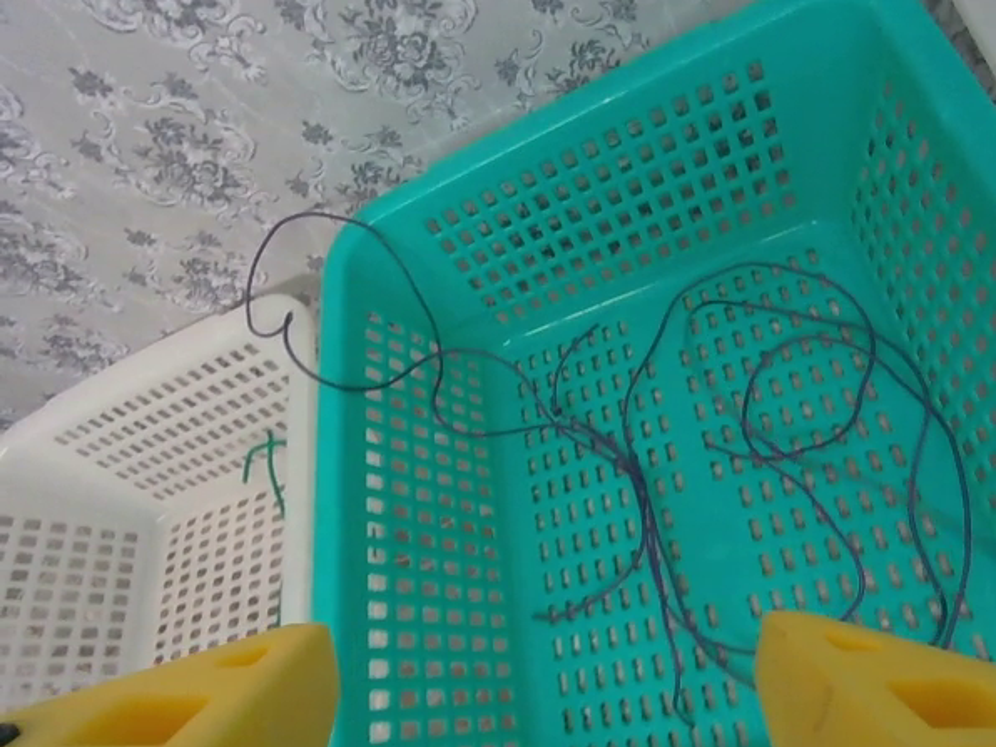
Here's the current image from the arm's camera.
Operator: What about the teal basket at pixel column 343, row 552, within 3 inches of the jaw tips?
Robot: nope
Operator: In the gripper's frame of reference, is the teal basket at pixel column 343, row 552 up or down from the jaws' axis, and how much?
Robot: down: 3.3 inches
